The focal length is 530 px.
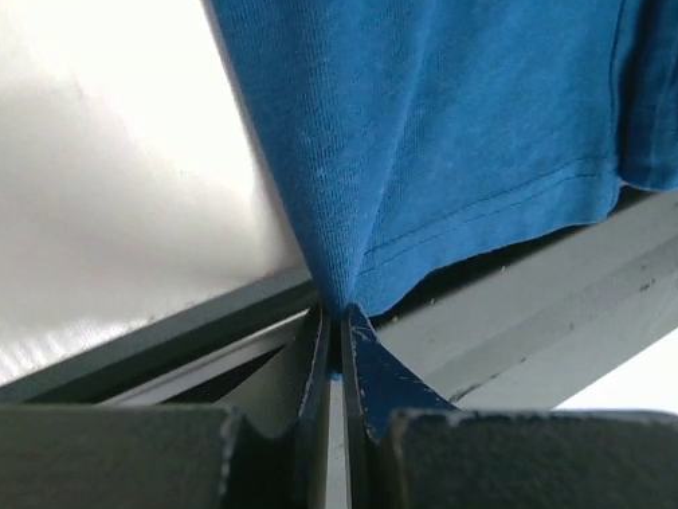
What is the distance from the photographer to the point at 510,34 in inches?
5.10

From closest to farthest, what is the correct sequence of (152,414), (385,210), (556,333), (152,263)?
1. (152,414)
2. (152,263)
3. (385,210)
4. (556,333)

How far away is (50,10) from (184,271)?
59 mm

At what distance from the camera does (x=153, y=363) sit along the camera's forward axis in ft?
0.45

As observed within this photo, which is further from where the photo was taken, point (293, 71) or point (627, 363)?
point (627, 363)

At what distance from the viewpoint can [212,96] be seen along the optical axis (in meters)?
0.10

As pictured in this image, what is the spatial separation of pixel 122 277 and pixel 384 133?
0.07m

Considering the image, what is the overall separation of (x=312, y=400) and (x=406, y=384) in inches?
0.64

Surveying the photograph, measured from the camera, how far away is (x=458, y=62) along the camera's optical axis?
0.12m

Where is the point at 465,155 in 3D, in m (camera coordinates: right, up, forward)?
(0.034, 0.027, 0.145)

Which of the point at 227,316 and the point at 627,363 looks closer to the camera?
the point at 227,316

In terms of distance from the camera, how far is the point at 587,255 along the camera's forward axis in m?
0.22

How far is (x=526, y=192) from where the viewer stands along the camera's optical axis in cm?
17.2

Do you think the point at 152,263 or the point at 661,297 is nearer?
the point at 152,263

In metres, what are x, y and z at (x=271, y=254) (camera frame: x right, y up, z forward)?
(-0.018, 0.000, 0.133)

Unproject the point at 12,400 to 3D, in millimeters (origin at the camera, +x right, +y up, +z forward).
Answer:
(-74, -33, 119)

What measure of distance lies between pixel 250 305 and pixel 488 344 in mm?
113

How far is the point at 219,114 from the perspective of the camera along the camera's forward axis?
106 mm

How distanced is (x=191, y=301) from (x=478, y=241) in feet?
0.30

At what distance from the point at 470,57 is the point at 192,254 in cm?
8.0

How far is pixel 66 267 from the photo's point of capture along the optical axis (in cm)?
10.7

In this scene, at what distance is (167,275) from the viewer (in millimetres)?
121

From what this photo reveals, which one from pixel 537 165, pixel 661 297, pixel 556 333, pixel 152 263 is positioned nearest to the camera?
pixel 152 263
